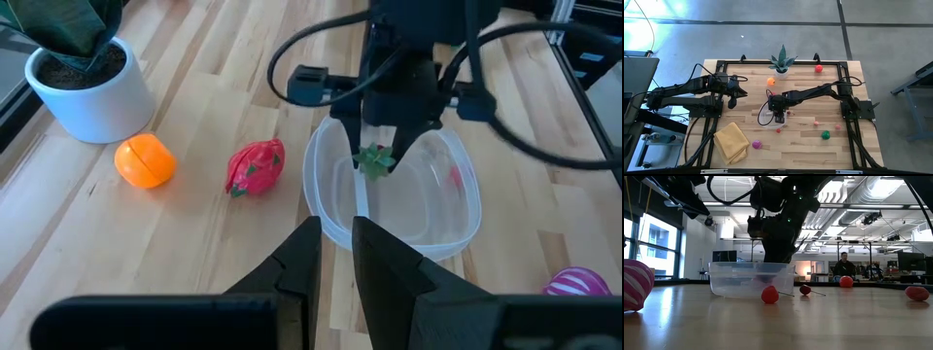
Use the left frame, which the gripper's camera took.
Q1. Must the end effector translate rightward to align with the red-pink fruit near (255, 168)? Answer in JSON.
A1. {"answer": false}

